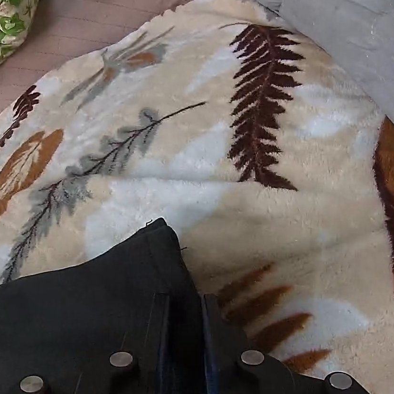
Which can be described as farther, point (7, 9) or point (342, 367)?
point (7, 9)

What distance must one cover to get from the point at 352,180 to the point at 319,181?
0.02 m

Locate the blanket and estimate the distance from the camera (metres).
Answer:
(219,162), 0.188 metres

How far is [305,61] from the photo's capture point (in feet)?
0.69

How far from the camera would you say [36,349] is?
0.13 meters

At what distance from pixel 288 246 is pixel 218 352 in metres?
0.08

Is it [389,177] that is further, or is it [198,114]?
[198,114]

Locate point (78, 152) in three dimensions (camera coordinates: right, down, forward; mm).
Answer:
(-112, -44, 260)

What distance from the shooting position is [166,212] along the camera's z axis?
18.0 centimetres

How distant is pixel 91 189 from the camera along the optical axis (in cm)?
21.2

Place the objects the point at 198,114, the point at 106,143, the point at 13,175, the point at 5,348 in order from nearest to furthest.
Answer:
the point at 5,348
the point at 198,114
the point at 106,143
the point at 13,175

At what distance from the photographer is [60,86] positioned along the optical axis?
0.39 meters

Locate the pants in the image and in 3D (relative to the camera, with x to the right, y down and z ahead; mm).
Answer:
(39, 327), at (-89, 73, 136)

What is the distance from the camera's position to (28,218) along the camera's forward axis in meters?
0.24

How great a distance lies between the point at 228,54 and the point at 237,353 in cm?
25.2

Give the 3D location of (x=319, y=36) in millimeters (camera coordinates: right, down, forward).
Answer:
(92, -122, 182)

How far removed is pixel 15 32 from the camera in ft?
0.99

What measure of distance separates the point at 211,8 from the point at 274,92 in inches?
8.46

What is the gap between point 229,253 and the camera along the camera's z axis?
0.15 meters
